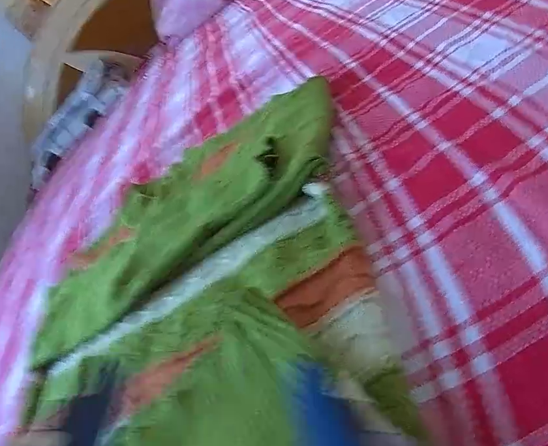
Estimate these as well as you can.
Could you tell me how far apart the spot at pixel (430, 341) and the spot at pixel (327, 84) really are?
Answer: That's roughly 0.273 m.
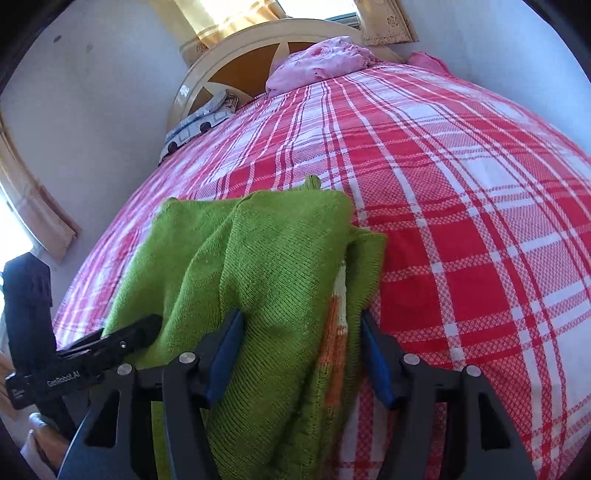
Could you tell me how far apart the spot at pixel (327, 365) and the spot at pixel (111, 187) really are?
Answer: That's roughly 2.123 m.
